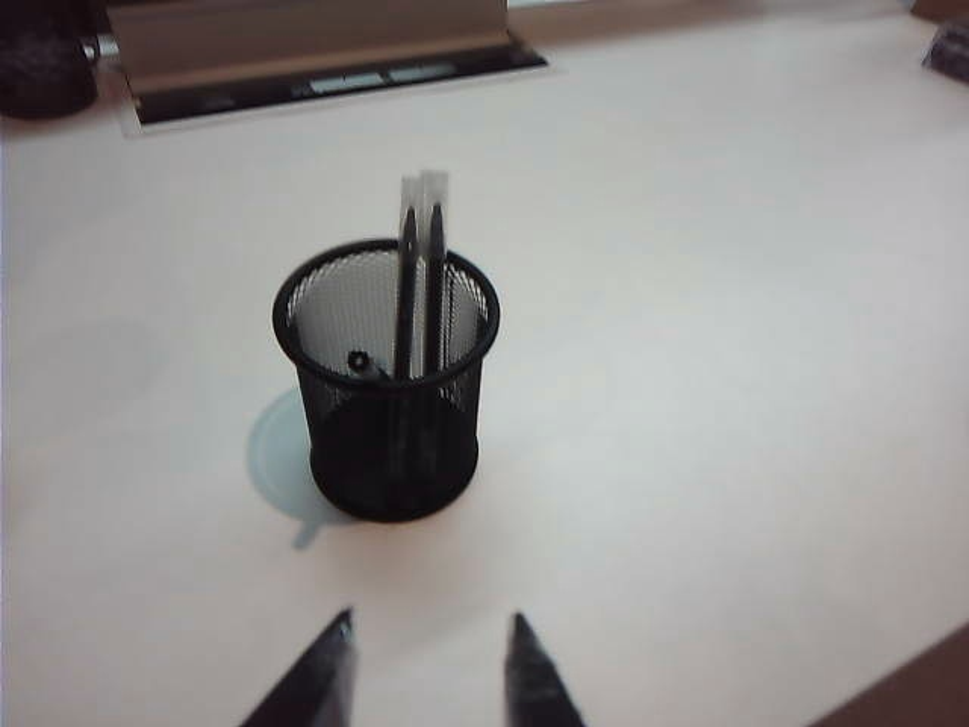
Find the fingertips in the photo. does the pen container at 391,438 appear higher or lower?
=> higher
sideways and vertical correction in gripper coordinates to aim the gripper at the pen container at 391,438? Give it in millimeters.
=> 36 millimeters to the left / 83 millimeters down
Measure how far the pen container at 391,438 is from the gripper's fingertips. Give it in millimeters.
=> 189 millimeters
